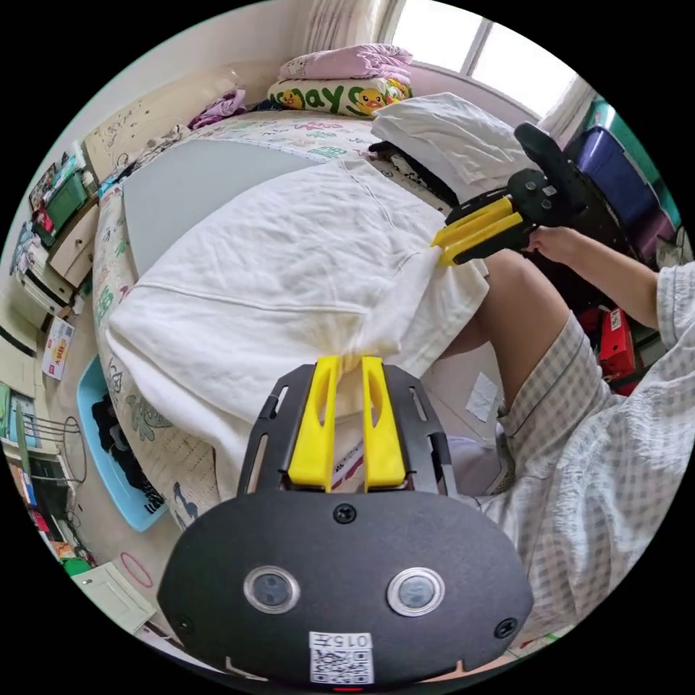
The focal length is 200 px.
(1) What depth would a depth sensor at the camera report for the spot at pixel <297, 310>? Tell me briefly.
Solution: The camera is 8.5 in from the spot at pixel <297, 310>.
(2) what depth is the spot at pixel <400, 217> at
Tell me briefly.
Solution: The camera is 12.4 in from the spot at pixel <400, 217>.
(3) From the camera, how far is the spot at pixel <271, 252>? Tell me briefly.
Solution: About 9.7 in from the camera.
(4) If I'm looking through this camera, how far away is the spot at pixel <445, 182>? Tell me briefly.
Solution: Maybe 13.8 in.
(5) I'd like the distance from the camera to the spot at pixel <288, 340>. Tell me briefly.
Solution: That's 8.2 in.
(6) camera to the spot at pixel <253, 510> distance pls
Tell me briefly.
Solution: Roughly 1.7 in from the viewpoint.
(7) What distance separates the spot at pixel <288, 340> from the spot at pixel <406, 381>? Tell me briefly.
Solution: Best guess: 5.7 in.
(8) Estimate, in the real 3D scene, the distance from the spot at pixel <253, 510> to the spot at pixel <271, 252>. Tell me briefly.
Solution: 11.3 in or so.
